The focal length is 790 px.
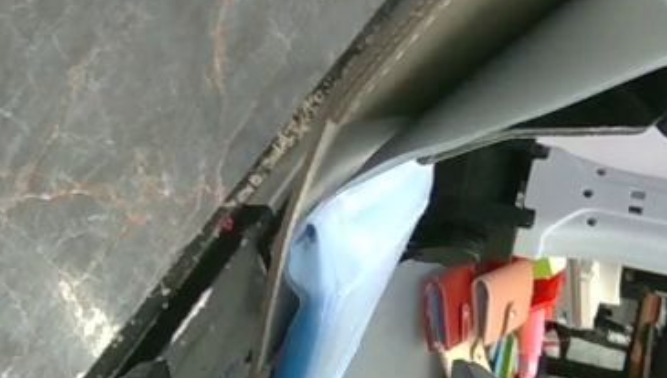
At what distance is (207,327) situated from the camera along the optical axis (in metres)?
0.47

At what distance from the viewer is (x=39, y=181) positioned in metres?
0.35

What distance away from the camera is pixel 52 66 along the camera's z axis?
1.154 ft

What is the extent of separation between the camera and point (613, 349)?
3.73 meters

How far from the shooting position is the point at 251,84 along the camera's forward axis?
0.49 m

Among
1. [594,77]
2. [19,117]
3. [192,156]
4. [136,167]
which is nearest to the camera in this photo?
[594,77]

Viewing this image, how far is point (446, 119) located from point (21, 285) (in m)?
0.25

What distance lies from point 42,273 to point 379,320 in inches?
15.51

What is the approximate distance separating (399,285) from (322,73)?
0.24 meters

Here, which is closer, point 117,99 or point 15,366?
point 15,366

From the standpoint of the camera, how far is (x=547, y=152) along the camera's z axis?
1.693 feet

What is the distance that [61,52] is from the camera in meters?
0.35

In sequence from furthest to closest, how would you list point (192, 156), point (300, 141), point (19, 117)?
1. point (300, 141)
2. point (192, 156)
3. point (19, 117)

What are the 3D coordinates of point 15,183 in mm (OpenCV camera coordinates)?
(-136, -2, 336)

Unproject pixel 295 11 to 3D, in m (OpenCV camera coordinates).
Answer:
(-0.026, -0.115, 0.536)

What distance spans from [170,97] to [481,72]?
11.39 inches

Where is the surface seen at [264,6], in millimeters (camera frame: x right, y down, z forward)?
(-43, -111, 501)

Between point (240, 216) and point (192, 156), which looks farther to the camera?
point (240, 216)

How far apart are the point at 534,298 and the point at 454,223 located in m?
0.52

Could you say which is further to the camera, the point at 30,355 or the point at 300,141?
the point at 300,141

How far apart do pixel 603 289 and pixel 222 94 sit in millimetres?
1234

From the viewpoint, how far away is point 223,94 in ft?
1.53

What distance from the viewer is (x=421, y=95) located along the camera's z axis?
16.0 cm
